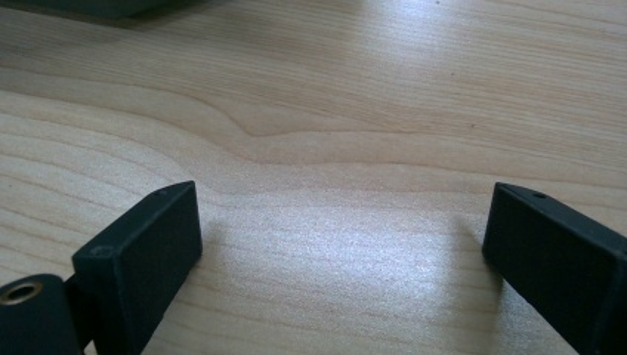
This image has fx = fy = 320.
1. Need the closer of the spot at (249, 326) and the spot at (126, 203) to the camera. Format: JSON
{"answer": "spot at (249, 326)"}
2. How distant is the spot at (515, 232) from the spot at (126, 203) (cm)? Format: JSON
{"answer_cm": 12.8}
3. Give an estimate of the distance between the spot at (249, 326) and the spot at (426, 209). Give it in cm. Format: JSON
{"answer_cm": 7.4}
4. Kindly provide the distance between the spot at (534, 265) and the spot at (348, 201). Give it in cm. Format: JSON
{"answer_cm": 6.2}
